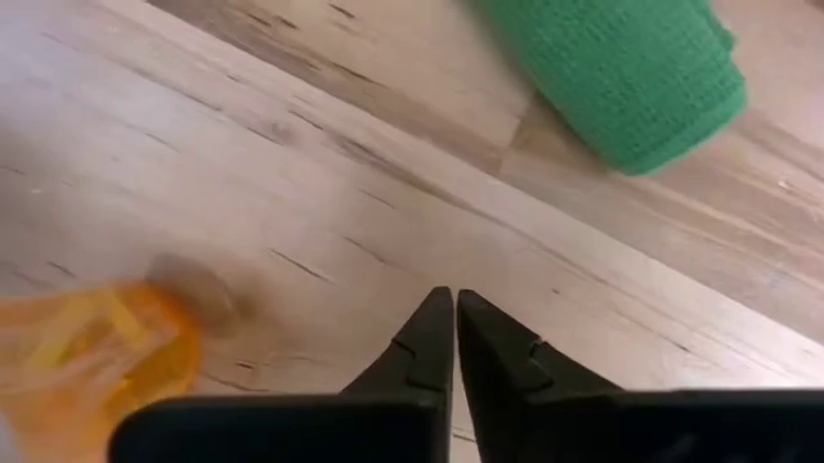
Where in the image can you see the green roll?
(618, 64)
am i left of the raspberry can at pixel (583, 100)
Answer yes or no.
I don't see any raspberry can in this image.
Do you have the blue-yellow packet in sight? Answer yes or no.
no
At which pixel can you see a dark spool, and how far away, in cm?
I don't see any dark spool in this image.
